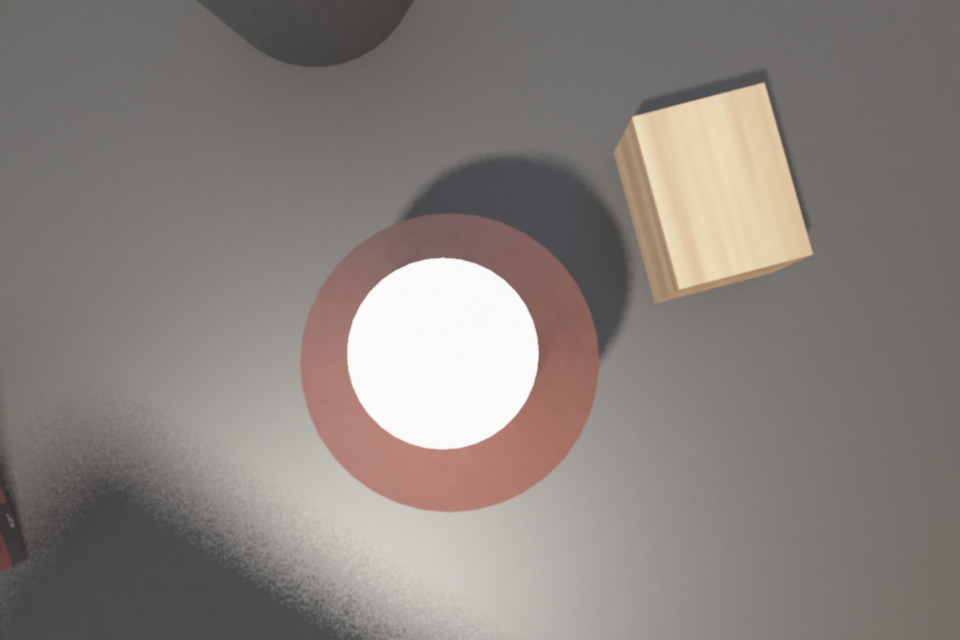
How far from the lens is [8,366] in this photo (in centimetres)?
32.8

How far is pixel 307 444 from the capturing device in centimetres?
32.6

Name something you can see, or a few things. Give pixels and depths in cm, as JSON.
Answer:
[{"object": "block", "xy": [710, 193], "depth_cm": 28.9}]

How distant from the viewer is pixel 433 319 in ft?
0.638

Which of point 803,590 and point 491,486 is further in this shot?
point 803,590

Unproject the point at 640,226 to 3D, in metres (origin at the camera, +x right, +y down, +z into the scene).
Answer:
(0.042, -0.024, 0.319)

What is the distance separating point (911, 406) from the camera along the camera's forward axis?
0.326 metres

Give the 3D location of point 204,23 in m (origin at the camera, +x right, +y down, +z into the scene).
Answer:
(-0.075, -0.080, 0.334)

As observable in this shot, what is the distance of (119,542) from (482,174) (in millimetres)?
137

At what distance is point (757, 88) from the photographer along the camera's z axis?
290 mm

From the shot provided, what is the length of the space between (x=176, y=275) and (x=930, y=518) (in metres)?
0.210

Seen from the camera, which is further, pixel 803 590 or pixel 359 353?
pixel 803 590

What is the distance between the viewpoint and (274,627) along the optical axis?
0.323m

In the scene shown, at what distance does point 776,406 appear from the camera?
32.7cm

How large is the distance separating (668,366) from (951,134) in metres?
0.099

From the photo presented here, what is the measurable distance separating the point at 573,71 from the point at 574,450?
10.2 cm

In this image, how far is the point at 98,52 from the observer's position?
0.333 metres

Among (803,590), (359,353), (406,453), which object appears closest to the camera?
(359,353)
